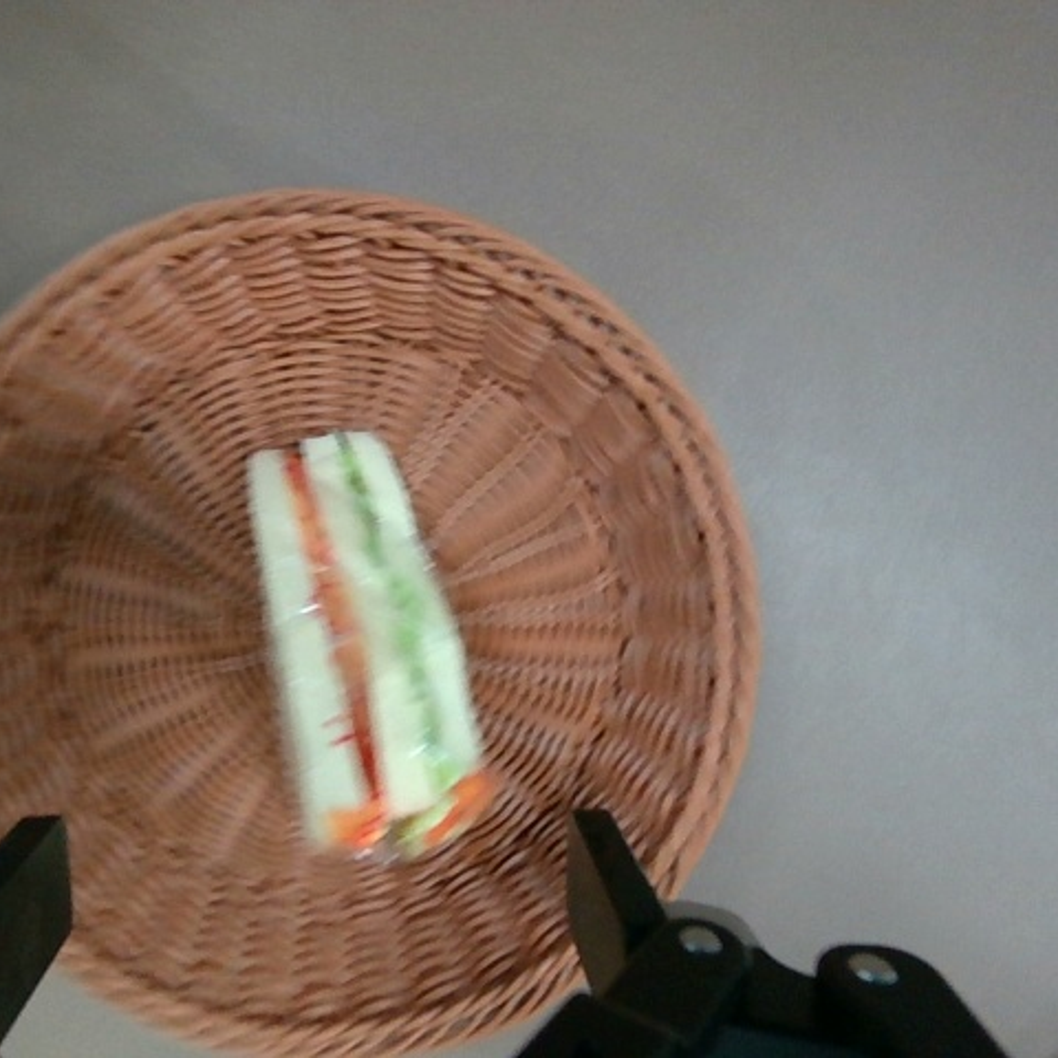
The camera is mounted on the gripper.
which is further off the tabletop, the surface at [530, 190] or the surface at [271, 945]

It's the surface at [271, 945].

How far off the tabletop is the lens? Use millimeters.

The camera is at 330 mm.

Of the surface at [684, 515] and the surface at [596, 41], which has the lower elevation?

The surface at [596, 41] is lower.

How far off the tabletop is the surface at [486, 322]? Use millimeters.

Its height is 33 mm.

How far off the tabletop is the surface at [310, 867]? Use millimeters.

It's 16 mm up.

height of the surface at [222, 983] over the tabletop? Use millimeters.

Its height is 48 mm.

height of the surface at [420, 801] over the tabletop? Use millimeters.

Its height is 131 mm.

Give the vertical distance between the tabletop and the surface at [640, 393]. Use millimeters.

Its height is 54 mm.

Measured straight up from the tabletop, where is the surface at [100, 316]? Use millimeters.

Its height is 47 mm.

